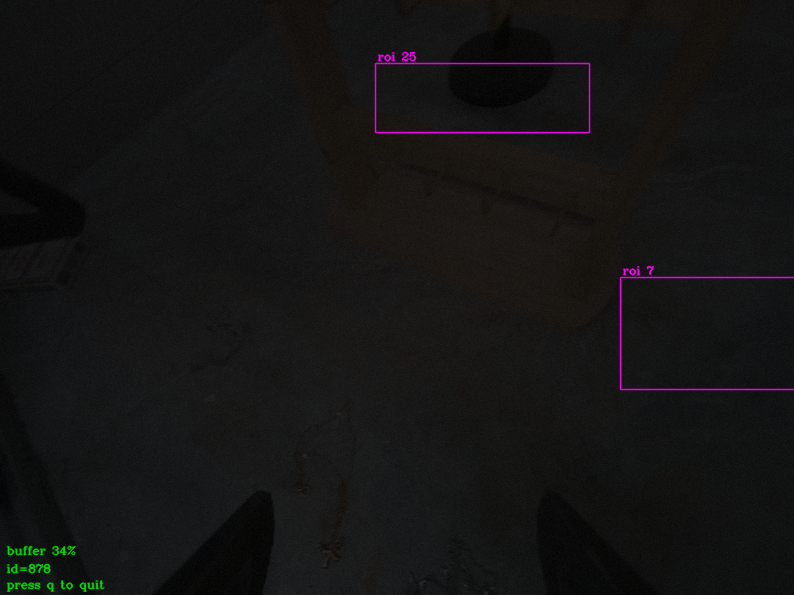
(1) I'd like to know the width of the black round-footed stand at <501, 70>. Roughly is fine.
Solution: 123 millimetres.
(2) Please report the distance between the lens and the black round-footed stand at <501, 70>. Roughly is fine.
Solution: 374 millimetres.
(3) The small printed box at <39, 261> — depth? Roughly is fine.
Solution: 375 millimetres.
